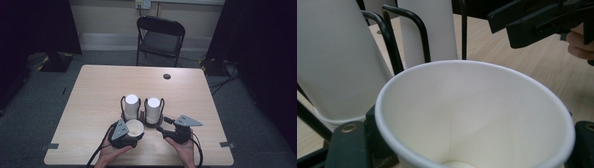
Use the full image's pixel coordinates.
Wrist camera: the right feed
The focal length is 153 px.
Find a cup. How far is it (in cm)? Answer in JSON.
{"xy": [472, 115], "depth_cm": 10.8}
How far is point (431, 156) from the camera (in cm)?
12.4
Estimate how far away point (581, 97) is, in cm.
22.4
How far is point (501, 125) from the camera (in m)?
0.097
